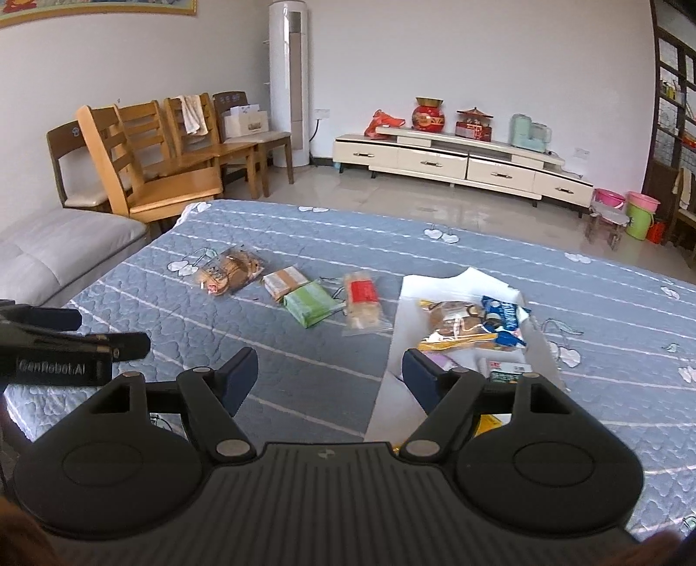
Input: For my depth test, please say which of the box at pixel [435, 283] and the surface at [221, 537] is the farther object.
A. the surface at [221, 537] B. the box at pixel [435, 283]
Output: B
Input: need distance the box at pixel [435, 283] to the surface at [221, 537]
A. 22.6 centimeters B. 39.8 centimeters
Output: B
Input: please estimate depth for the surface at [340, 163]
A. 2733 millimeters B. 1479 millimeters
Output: A
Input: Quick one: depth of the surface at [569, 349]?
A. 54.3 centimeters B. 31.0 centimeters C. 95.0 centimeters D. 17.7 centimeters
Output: B
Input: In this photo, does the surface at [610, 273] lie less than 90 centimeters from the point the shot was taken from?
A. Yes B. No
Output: A
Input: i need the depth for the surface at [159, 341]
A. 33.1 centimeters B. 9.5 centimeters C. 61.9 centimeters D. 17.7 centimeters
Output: A
